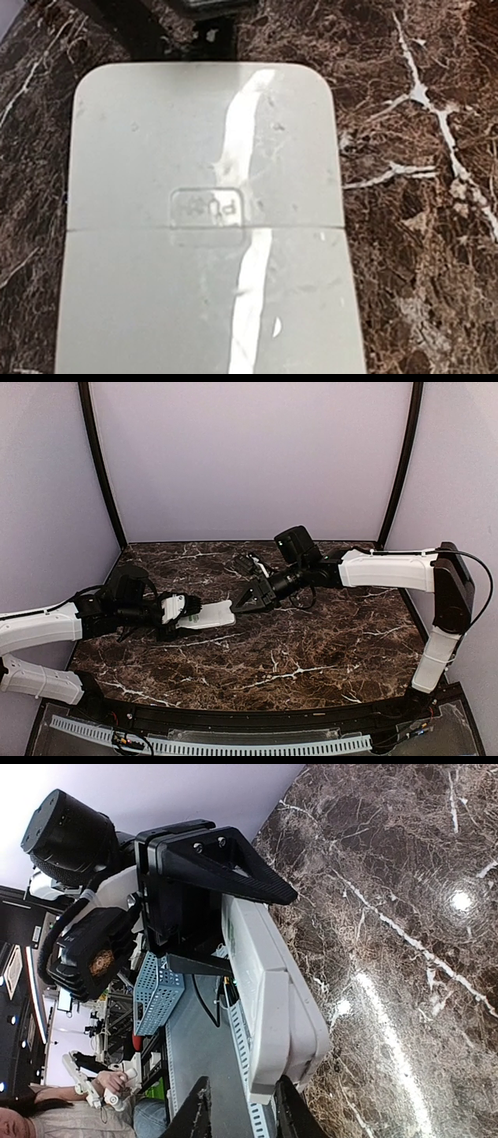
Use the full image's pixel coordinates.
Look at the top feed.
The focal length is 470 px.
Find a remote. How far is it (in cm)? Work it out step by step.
Location: (215, 323)
Edges: (59, 316), (359, 316)
Size in pixels = 359 - 59 = 300 px
True size: about 5.3 cm
Distance from the camera = focal length * true size / size in pixels = 470 * 5.3 / 300 = 8.3 cm
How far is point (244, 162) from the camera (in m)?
0.089
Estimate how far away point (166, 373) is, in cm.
7.5
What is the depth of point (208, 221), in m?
0.085
